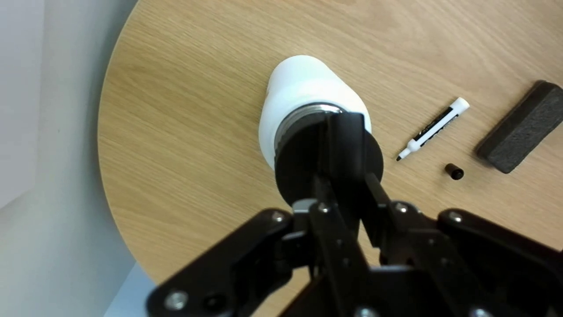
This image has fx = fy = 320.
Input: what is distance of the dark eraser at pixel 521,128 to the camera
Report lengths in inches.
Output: 17.0 inches or so.
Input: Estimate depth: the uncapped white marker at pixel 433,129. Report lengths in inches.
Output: That's 17.6 inches.
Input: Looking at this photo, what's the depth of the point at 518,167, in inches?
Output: I'd say 19.1 inches.
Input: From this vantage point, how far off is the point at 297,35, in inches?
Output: Estimated at 16.1 inches.
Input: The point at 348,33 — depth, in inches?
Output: That's 16.1 inches.
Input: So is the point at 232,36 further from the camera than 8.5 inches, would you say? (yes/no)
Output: yes
